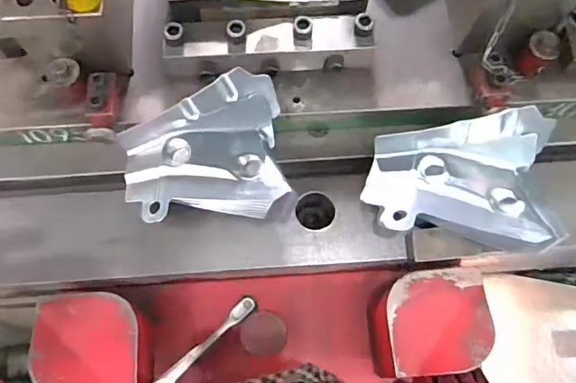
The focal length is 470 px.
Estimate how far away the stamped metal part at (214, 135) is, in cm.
56.6
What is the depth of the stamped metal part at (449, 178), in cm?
54.9
